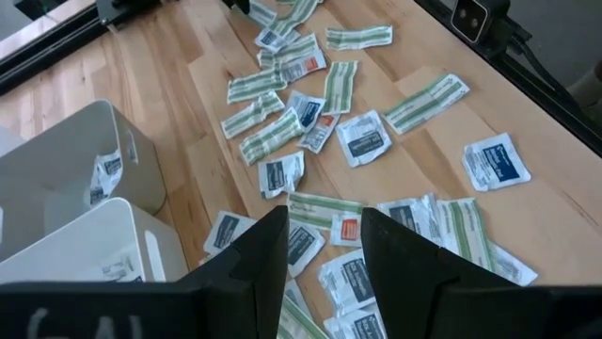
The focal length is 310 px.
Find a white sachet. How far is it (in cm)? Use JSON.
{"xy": [280, 170], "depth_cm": 34.7}
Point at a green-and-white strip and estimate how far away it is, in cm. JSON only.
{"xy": [437, 97], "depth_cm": 33.3}
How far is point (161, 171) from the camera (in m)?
0.40
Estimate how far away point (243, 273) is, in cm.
6.1
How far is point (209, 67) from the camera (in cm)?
45.3
